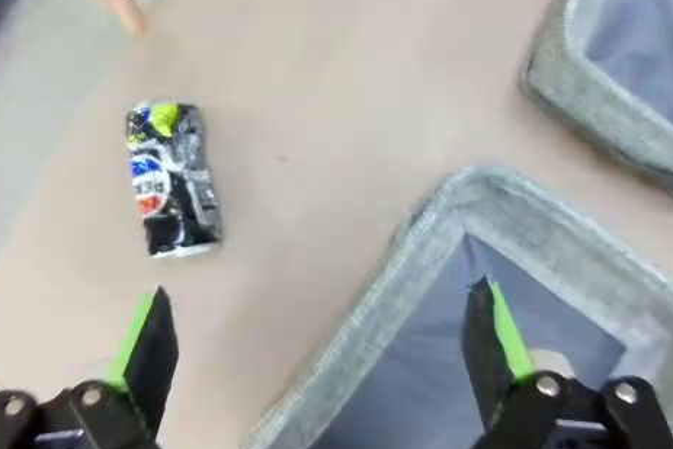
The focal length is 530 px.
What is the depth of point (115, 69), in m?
0.421
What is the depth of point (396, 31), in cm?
37.6
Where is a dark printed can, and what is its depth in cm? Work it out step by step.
Pixel: (170, 178)
Edge pixels: (157, 102), (186, 255)
Size in the image = sqrt((186 - 157)**2 + (255 - 102)**2) = 156 px
Physical size ~ 10.5 cm
Distance = focal length * physical size / size in the image = 530 * 10.5 / 156 = 35.7 cm
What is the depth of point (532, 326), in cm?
32.4
